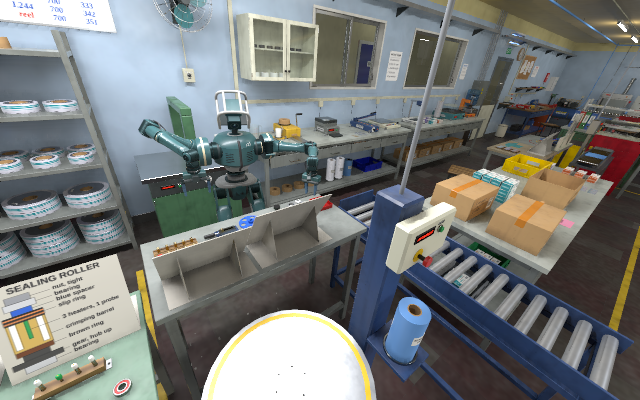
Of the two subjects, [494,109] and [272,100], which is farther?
[494,109]

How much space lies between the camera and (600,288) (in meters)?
2.398

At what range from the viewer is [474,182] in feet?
5.886

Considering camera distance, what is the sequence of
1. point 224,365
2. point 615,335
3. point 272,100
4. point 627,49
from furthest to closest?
point 627,49, point 272,100, point 615,335, point 224,365

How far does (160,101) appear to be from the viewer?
240.3 centimetres

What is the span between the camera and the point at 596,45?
28.043 ft

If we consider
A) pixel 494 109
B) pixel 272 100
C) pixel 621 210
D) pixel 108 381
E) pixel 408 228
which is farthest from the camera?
pixel 494 109

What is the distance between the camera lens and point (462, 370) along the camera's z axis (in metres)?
1.651

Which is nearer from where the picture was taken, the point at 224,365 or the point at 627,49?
the point at 224,365

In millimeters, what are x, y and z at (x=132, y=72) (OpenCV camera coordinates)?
(-1649, -1121, 2194)

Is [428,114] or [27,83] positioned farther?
[428,114]

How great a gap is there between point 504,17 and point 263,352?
24.882 ft

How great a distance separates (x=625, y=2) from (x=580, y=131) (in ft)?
6.782

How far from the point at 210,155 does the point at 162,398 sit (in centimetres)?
141.9

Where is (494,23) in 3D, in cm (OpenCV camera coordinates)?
(367.3, -371.5, 525.1)

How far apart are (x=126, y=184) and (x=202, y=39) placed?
1.621m

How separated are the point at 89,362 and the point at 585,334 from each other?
1943 millimetres

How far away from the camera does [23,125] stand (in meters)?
1.948

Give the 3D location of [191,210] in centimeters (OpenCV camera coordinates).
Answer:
(-121.3, 9.9, 235.6)

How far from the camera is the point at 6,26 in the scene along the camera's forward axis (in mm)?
1709

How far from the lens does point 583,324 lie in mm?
1127

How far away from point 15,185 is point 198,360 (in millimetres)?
2139

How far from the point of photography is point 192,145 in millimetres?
1516
